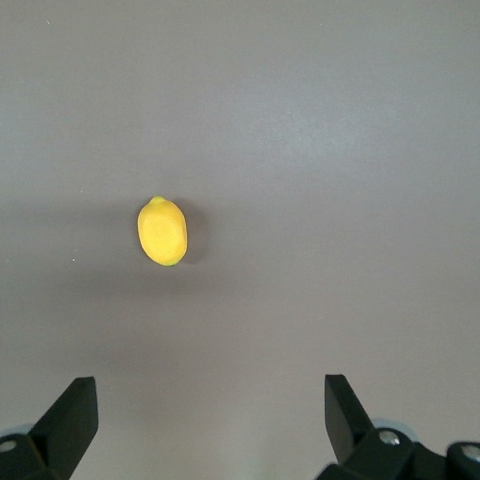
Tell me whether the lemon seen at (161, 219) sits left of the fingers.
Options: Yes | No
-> Yes
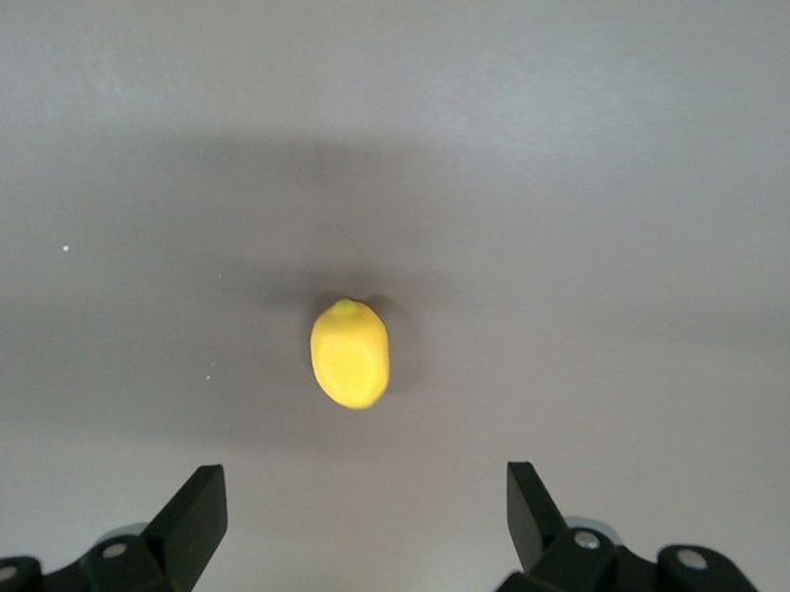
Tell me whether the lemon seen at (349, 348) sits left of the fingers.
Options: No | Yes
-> Yes
